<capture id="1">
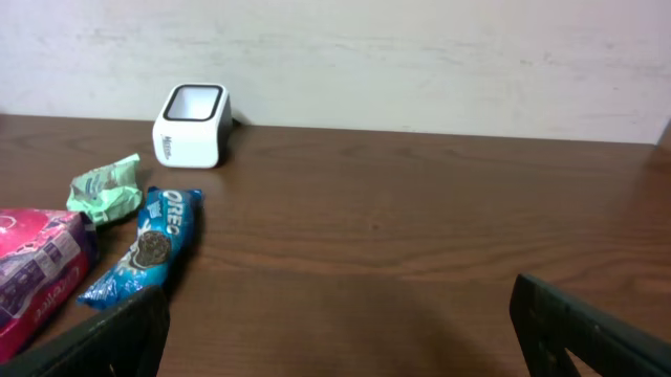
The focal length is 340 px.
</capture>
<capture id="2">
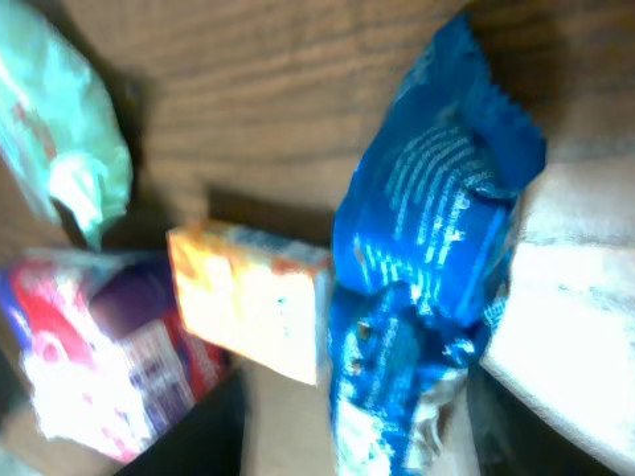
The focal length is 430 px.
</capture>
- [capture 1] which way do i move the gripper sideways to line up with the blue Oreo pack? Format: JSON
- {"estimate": "left"}
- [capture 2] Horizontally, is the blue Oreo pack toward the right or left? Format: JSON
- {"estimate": "right"}
